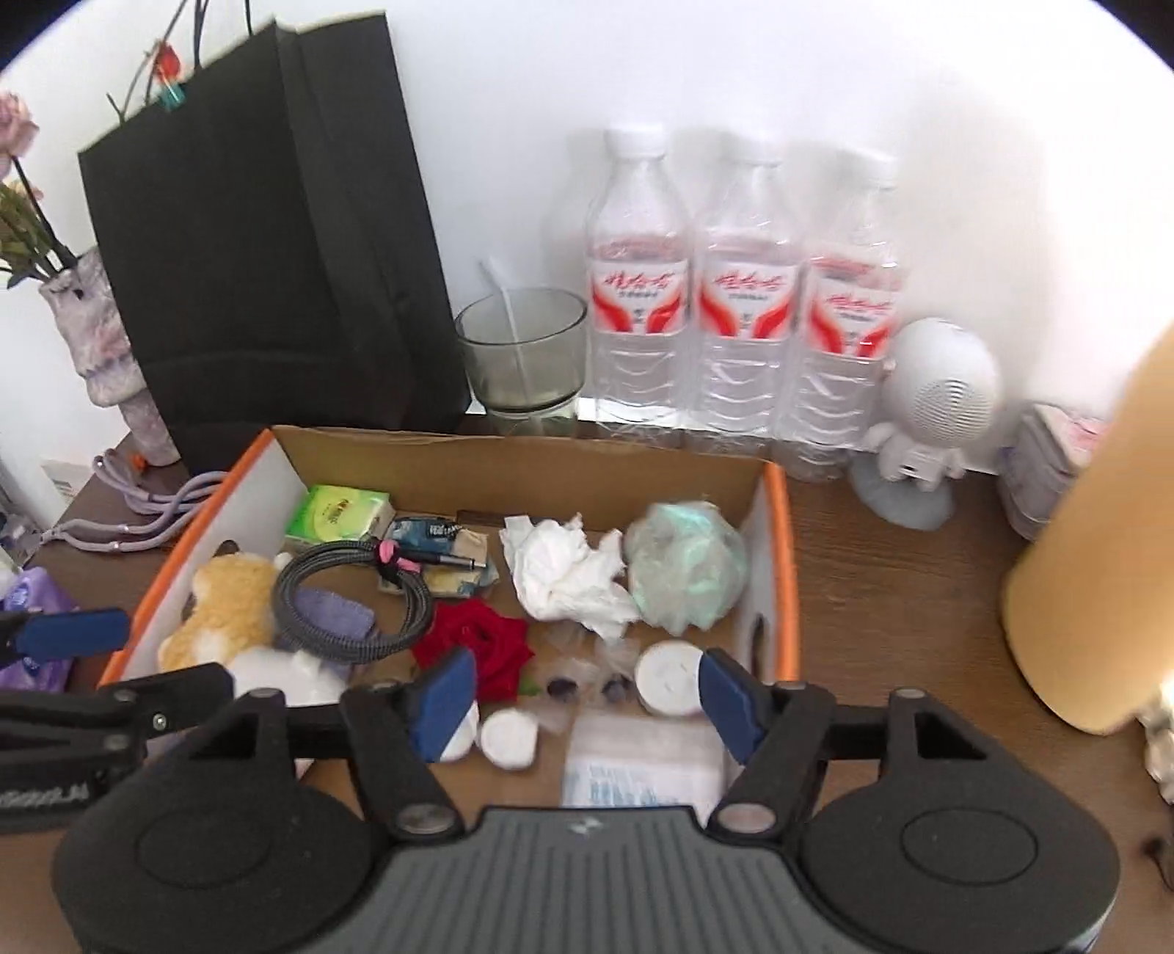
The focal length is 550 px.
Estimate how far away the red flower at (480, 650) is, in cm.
27.5
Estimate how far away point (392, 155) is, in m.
0.261
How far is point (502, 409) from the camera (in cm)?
34.5
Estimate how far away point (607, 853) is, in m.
0.051
